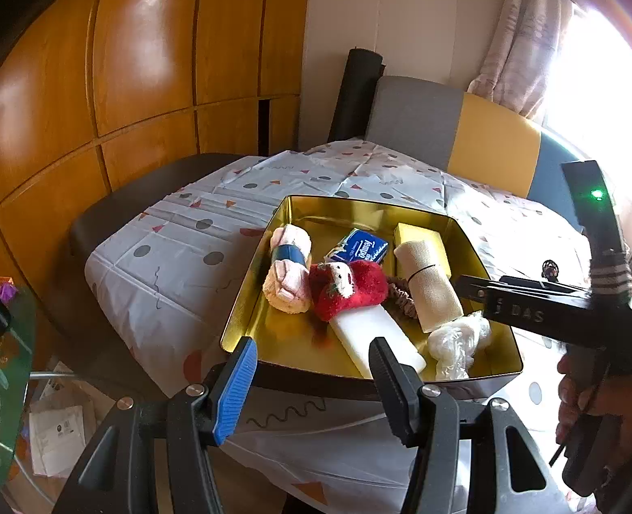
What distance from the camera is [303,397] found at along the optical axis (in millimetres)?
189

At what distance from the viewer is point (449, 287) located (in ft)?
0.778

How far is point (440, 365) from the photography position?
0.638 feet

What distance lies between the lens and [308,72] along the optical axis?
1179 millimetres

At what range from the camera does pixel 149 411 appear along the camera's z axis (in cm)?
5.9

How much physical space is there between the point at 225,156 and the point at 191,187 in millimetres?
269

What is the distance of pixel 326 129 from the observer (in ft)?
4.443

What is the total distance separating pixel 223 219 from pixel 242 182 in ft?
0.535

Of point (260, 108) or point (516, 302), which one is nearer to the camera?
point (516, 302)

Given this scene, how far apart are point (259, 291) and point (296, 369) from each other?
0.136 metres

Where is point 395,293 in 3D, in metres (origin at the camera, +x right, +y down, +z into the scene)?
(0.090, 0.040, 0.270)

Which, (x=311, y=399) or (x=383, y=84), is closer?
(x=311, y=399)

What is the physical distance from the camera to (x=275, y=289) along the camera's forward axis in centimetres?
23.7

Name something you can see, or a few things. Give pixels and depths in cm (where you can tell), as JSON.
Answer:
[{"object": "red sock", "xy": [350, 289], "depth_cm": 23.9}, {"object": "pink rolled towel", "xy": [287, 271], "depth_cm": 25.3}, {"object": "beige bandage roll", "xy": [433, 287], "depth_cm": 23.9}, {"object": "yellow sponge", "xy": [419, 237]}, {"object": "white block", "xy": [369, 327], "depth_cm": 23.1}, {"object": "crumpled plastic bag", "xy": [458, 342], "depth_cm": 20.0}]

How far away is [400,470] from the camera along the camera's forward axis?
13.8 centimetres

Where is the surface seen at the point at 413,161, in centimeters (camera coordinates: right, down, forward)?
(32.5, -32.2, 74.8)

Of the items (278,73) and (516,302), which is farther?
(278,73)

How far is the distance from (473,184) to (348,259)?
825 mm
